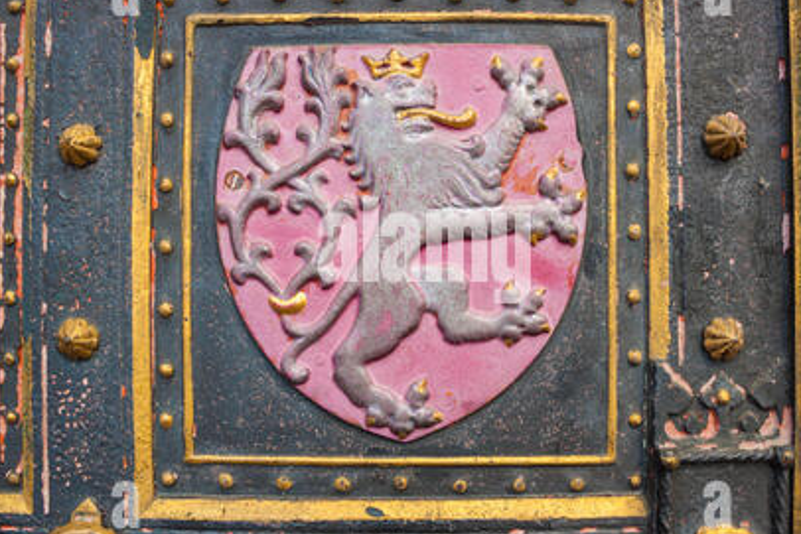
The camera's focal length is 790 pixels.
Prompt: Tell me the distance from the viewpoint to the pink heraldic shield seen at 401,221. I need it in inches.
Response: 23.6in.

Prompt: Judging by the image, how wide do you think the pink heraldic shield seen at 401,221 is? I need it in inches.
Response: 10.9in.

